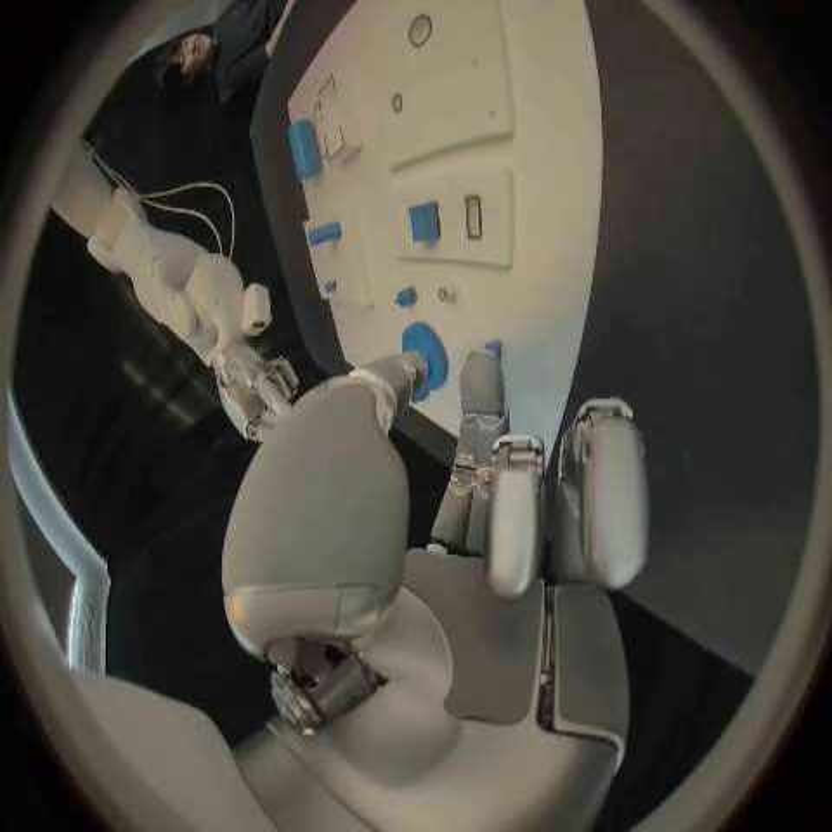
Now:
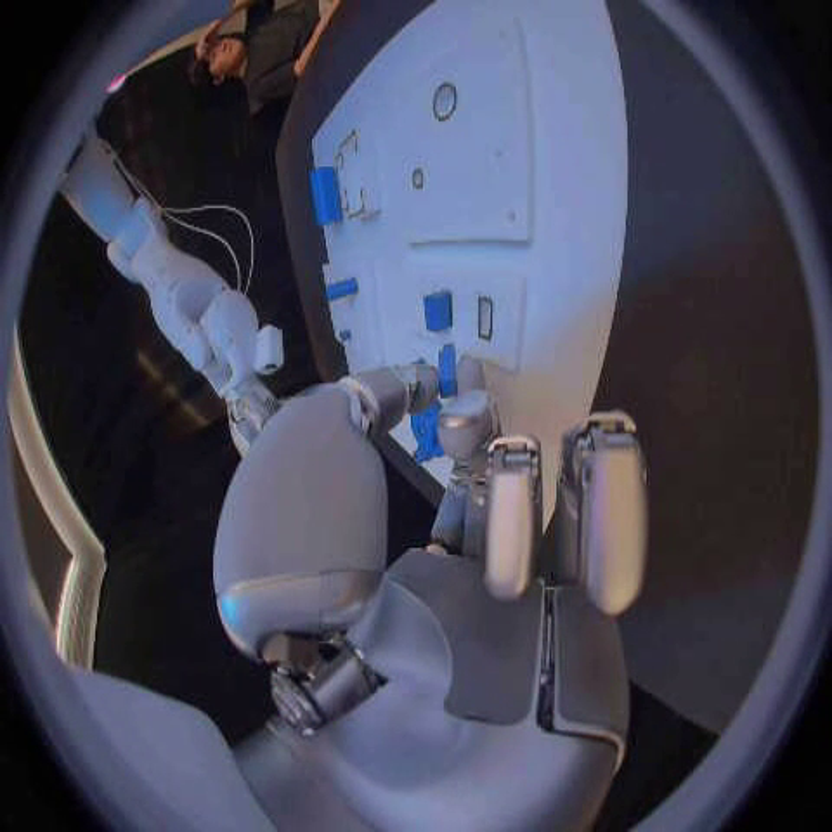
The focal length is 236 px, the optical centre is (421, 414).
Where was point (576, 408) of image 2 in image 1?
[574, 291]
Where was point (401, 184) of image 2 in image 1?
[380, 113]
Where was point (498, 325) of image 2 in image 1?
[487, 221]
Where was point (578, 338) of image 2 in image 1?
[567, 218]
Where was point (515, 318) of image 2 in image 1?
[503, 210]
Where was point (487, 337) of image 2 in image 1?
[477, 236]
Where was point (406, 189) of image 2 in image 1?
[386, 116]
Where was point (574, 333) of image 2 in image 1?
[563, 213]
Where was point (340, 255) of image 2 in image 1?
[321, 203]
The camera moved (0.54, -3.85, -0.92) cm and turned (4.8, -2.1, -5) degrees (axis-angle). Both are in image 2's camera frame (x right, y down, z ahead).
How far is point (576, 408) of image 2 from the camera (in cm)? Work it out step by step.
Match in image 1: (574, 291)
Lens distortion: too large to triangulate
Depth: about 12.9 cm
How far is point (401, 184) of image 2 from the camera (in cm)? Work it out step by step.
Match in image 1: (380, 113)
Lens distortion: too large to triangulate
Depth: about 15.6 cm
